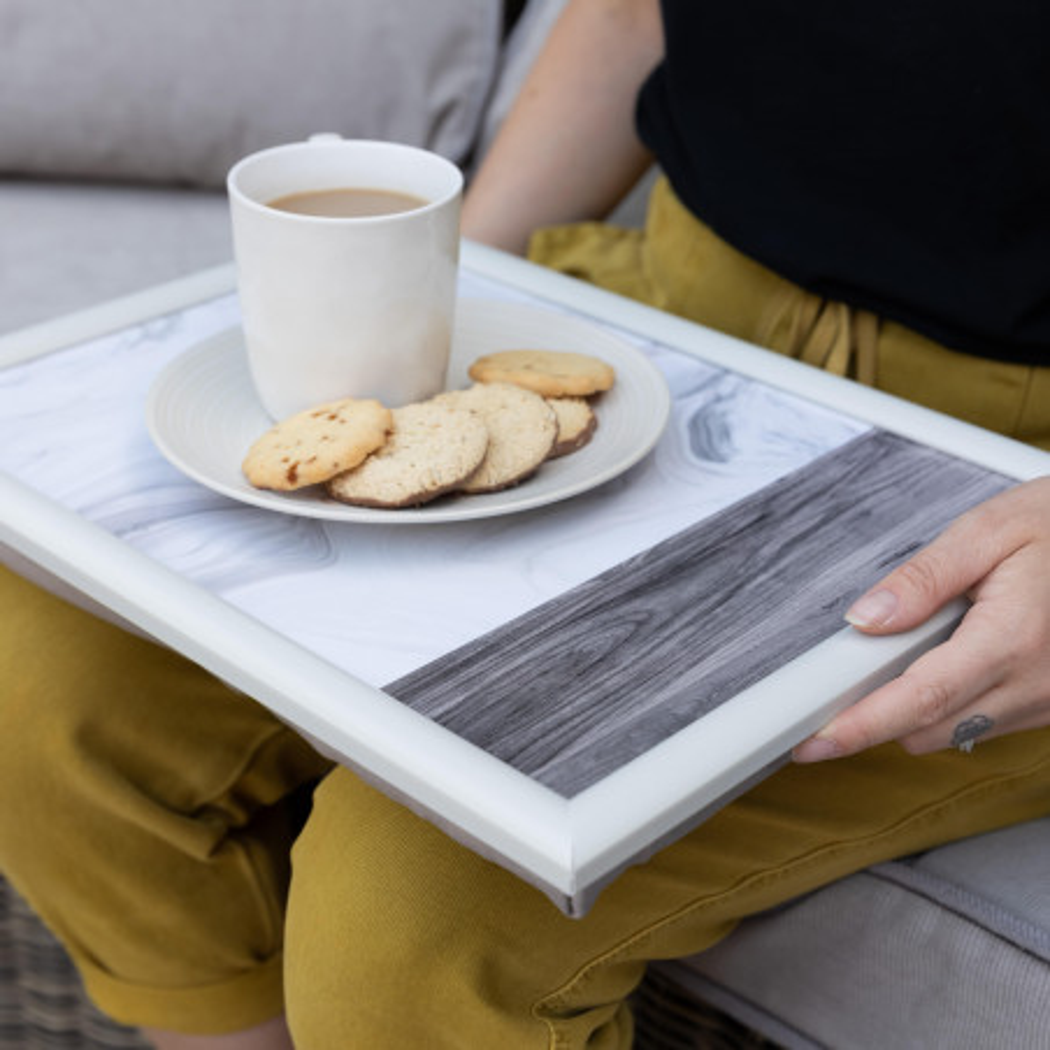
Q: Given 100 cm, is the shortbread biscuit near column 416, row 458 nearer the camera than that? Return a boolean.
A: true
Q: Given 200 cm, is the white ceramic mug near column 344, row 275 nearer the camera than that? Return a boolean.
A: true
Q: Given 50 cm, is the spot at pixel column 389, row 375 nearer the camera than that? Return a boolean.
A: false
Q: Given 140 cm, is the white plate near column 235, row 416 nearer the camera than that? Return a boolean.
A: true
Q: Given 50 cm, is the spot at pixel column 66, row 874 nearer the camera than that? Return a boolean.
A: false
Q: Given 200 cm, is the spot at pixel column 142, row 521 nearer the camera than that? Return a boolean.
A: true
